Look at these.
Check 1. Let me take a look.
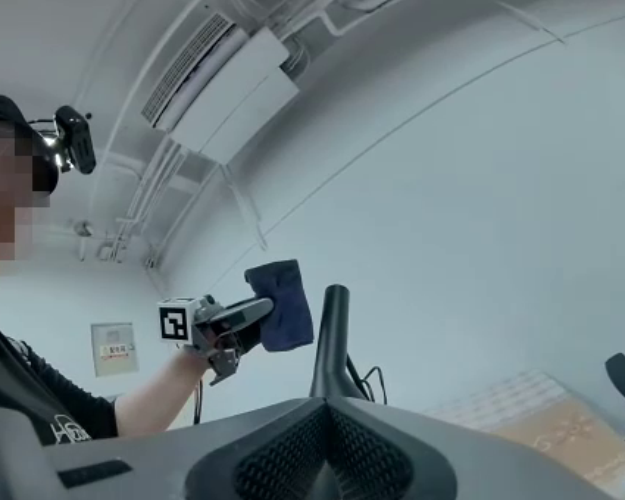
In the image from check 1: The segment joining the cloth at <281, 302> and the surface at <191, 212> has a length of eight feet.
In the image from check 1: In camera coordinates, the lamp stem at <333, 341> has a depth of one foot.
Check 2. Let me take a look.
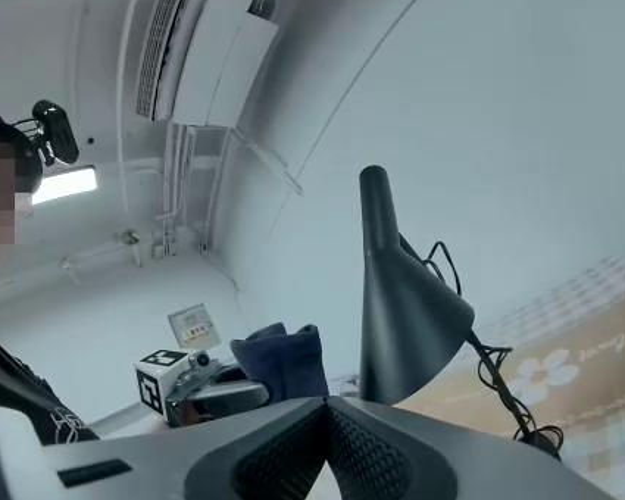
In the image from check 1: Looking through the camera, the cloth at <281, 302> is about one foot away.
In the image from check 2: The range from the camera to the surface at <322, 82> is four feet.
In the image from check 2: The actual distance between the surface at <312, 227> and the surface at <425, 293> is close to five feet.
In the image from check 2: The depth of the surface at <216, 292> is nine feet.
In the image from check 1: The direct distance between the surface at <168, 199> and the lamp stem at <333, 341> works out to nine feet.
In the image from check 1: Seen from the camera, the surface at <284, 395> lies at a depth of four feet.
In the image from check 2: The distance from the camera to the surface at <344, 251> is five feet.
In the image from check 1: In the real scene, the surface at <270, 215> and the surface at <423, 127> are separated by four feet, point to point.
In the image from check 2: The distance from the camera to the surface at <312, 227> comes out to five feet.
